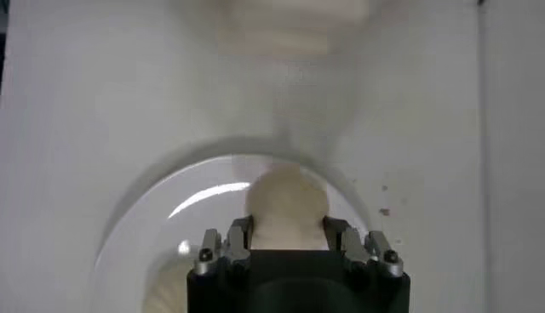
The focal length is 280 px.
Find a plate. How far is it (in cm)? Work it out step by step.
Location: (193, 202)
Opposite edges: (90, 298), (252, 154)
Apparent size = √((252 - 90)² + (298 - 154)²) = 217 px
Physical size ≈ 22.9 cm
Distance from the camera = focal length · physical size / apparent size = 280 · 22.9 / 217 = 29.5 cm
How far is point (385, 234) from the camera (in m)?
0.369
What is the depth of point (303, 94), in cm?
36.0
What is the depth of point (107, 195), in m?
0.316
